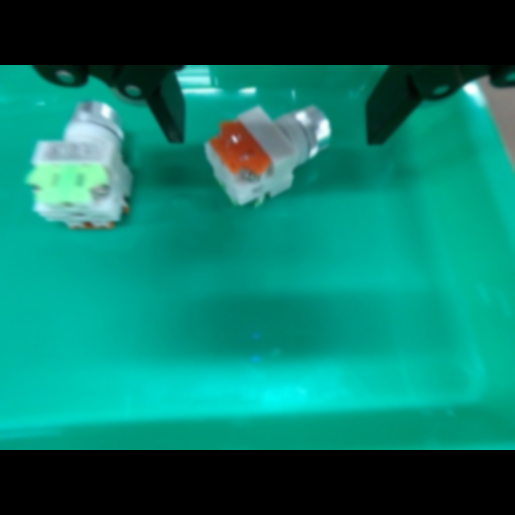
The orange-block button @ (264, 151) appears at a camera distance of 15.1 cm.
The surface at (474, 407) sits 12.9 cm from the camera.
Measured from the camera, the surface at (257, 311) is 15.2 cm away.
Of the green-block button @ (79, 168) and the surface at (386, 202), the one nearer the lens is the green-block button @ (79, 168).
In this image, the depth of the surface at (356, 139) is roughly 19.1 cm.
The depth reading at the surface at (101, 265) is 15.9 cm.
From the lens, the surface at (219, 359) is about 14.3 cm away.
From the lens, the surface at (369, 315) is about 15.1 cm away.
